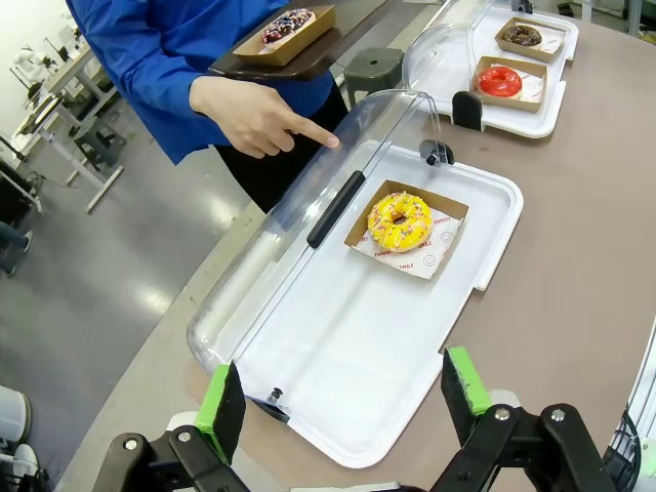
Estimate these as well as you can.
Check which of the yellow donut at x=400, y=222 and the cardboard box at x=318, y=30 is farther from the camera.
That would be the yellow donut.
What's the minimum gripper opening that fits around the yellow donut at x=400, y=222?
9.0 centimetres
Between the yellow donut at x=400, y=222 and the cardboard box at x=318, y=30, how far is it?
Just about 31.0 centimetres.
